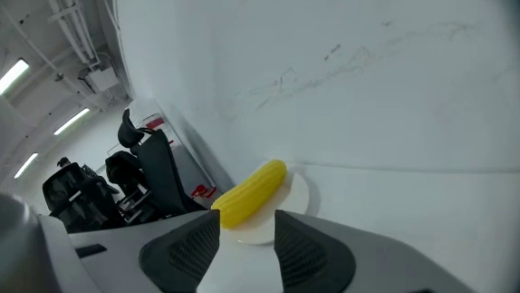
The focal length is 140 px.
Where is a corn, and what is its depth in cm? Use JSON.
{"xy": [238, 203], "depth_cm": 20.7}
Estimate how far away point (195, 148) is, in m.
0.88
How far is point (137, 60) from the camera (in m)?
0.79
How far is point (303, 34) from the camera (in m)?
0.14
